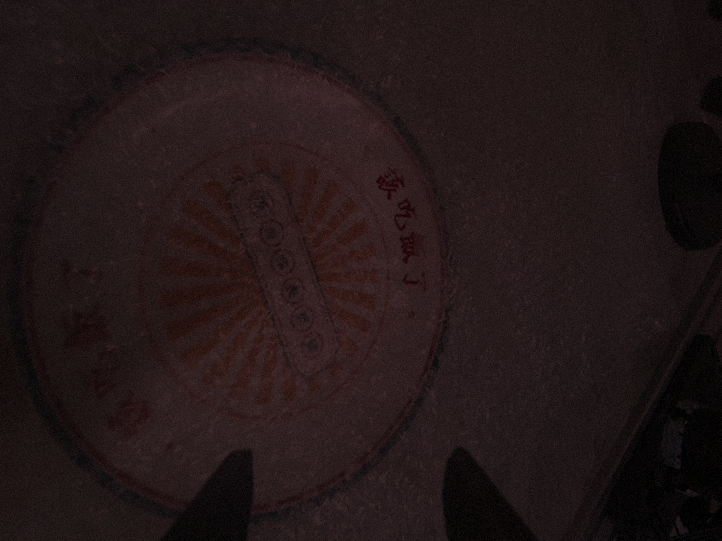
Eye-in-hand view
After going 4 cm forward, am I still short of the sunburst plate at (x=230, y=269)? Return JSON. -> {"result": true}
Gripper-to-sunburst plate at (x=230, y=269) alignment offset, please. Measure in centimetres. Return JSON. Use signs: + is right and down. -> {"right_cm": -5.1, "down_cm": -0.4}
